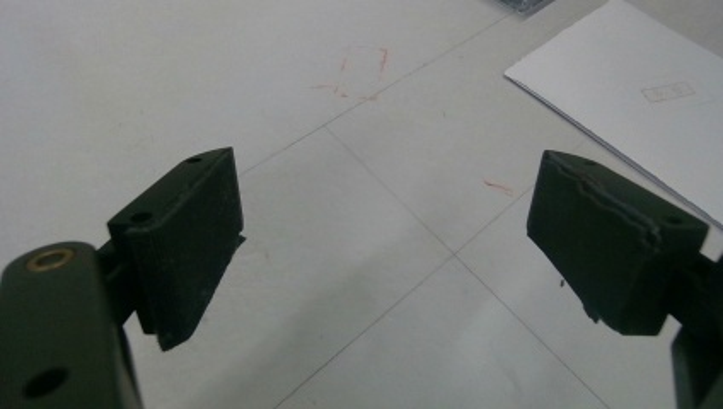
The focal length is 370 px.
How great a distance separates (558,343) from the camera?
0.14 m

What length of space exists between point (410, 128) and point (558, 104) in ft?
0.27

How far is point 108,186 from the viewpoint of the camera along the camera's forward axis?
16.8 cm

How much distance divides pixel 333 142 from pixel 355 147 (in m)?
0.01

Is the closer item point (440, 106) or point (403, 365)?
point (403, 365)

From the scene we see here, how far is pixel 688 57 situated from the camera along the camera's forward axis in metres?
0.21

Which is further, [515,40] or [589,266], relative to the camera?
[515,40]

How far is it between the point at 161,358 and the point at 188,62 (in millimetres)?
162

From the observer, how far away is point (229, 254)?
0.312ft

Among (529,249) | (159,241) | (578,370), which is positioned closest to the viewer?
(159,241)

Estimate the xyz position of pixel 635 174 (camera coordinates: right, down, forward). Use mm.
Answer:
(129, -14, 172)

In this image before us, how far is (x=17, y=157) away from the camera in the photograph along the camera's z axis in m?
0.18

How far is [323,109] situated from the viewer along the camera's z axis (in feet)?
0.64

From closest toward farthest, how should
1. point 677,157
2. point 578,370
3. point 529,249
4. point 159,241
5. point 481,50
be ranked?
point 159,241 → point 578,370 → point 529,249 → point 677,157 → point 481,50

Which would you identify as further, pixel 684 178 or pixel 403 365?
pixel 684 178

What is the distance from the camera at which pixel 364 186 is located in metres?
0.17

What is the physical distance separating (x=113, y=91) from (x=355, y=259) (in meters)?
0.17

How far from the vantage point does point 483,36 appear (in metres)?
0.23

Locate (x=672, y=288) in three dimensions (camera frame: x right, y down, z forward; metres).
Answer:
(0.058, 0.016, 0.068)

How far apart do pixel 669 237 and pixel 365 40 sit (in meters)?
0.20

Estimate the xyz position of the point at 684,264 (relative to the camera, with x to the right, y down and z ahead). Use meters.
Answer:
(0.059, 0.011, 0.067)

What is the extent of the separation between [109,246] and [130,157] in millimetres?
125

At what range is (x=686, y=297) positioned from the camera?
66 millimetres
